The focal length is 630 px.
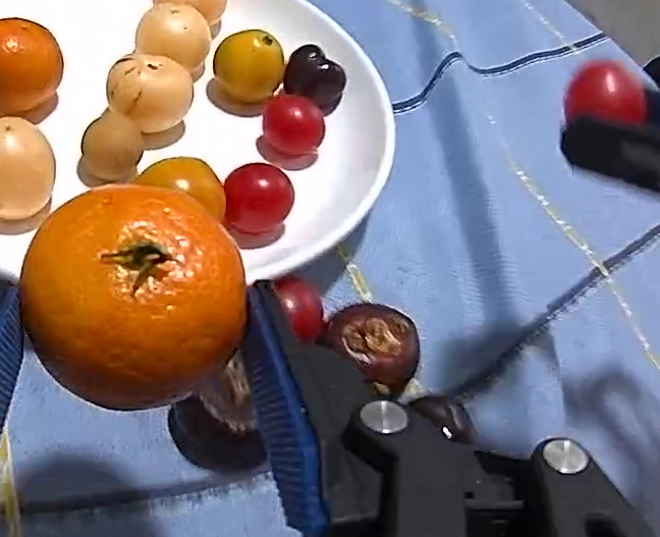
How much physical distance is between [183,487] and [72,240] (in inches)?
4.97

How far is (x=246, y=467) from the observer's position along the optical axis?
21.4 cm

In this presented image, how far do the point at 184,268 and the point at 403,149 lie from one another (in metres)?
0.26

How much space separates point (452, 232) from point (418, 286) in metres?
0.04

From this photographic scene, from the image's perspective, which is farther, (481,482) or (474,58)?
(474,58)

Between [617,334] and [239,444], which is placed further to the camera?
[617,334]

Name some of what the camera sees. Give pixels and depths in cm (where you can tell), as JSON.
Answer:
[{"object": "large orange mandarin", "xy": [135, 297], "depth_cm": 10.1}, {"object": "red tomato", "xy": [300, 308]}]

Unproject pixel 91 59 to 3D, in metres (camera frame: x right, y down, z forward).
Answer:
(-0.127, -0.112, 0.306)

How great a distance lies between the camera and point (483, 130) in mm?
352

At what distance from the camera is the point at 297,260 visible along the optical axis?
0.23 m

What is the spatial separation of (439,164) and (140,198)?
253mm

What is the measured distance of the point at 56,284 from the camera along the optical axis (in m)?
0.10

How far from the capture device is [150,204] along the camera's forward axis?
11.2 cm

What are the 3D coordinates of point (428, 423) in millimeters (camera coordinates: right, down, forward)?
(15, 22, 88)

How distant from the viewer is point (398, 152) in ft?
1.12

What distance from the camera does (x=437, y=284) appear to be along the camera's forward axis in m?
0.29

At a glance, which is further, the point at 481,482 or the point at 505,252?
the point at 505,252

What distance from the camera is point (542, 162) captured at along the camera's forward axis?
0.37 metres
